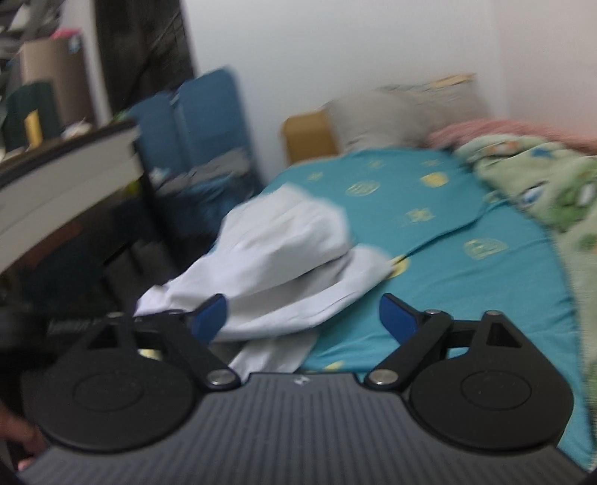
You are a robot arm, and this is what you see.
Q1. Depth comparison between the dark desk at (71, 179) and the blue chair at (202, 149): which is farther?
A1. Of the dark desk at (71, 179) and the blue chair at (202, 149), the one sitting further away is the blue chair.

Q2. Work out how far the point at (510, 118) is from the blue chair at (202, 149). Roughly is fine.
A2. Between the point at (510, 118) and the blue chair at (202, 149), the distance is 157 cm.

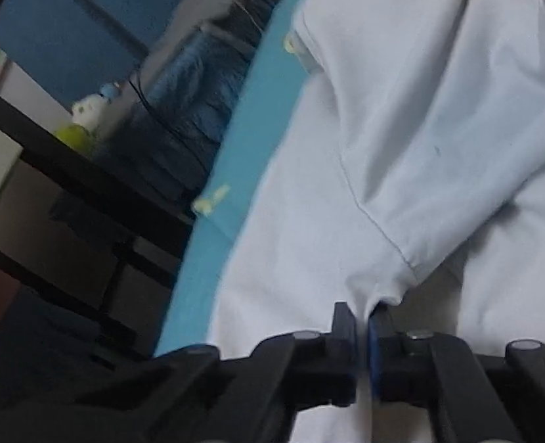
Q3. Depth comparison between the dark table at (52, 156) and the point at (420, 92): which is farther?
A3. Of the dark table at (52, 156) and the point at (420, 92), the one sitting further away is the dark table at (52, 156).

Q4. Work out how far the dark table at (52, 156) is from the point at (322, 241). Roughly is fine.
A4. Between the dark table at (52, 156) and the point at (322, 241), the distance is 63 cm.

